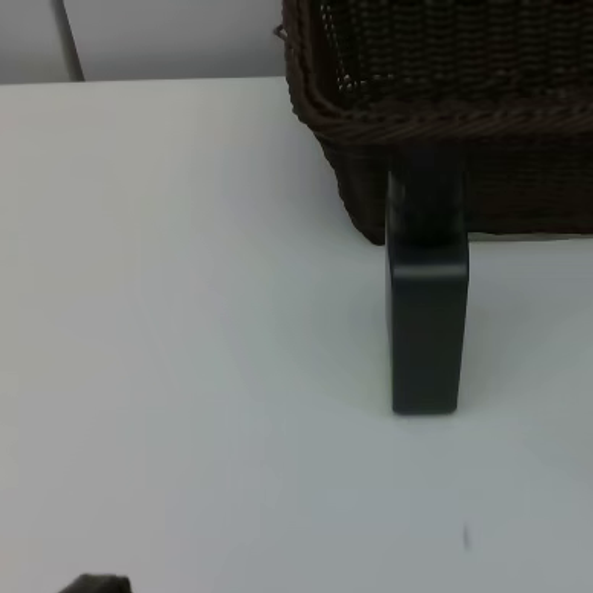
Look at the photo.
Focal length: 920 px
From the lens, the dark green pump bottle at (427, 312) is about 40.1 centimeters away.
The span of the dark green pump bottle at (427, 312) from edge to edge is 3.4 centimeters.
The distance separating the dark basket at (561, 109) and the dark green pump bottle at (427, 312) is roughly 14.4 centimeters.
